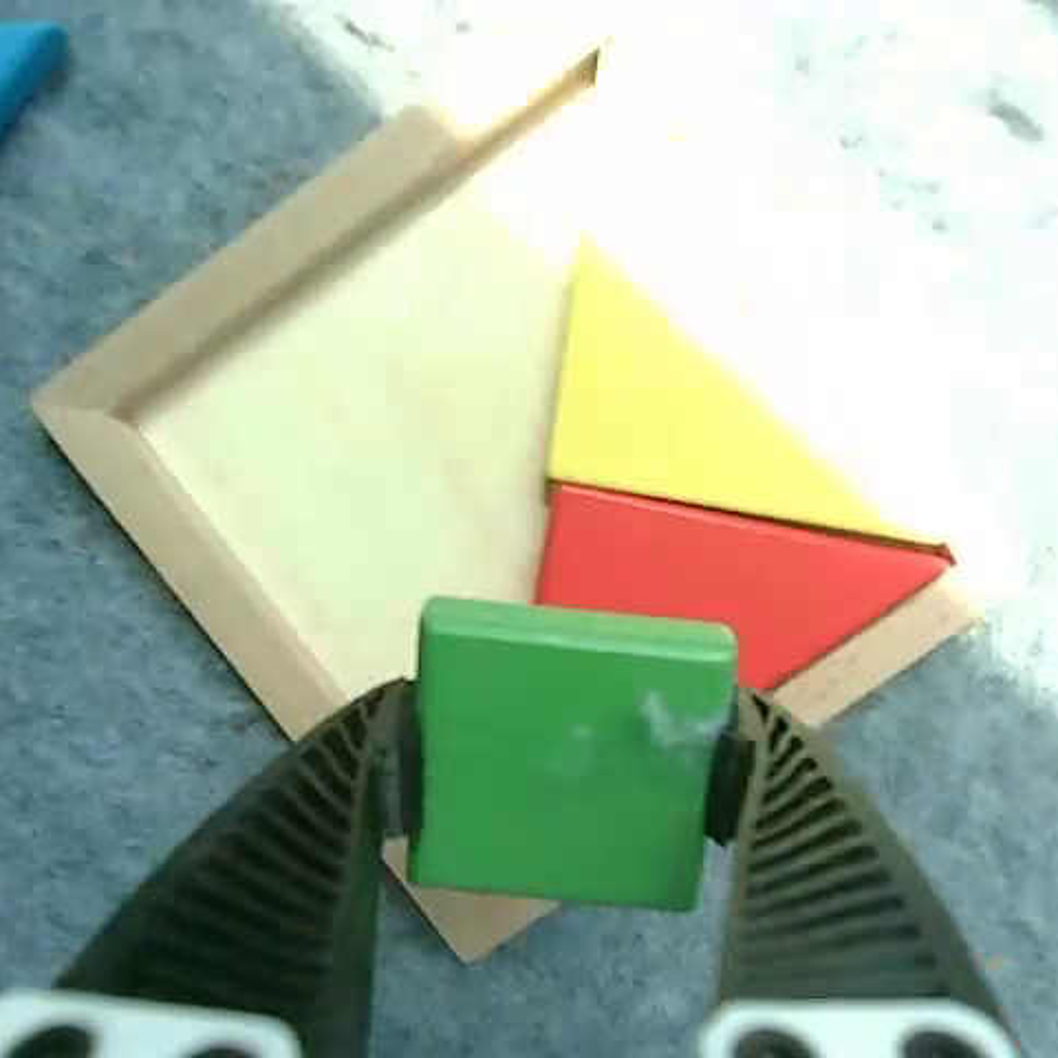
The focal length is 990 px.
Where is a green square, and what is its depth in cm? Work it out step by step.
Position in the image: (567, 721)
Edges: (422, 740), (709, 769)
Apparent size = sqrt((709 - 422)**2 + (769 - 740)**2) = 288 px
True size ~ 3.5 cm
Distance = focal length * true size / apparent size = 990 * 3.5 / 288 = 12.0 cm
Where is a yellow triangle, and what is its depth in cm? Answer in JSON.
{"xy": [655, 419], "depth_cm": 16.4}
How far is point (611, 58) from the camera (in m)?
0.165
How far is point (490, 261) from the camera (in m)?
0.167
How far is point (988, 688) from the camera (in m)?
0.181
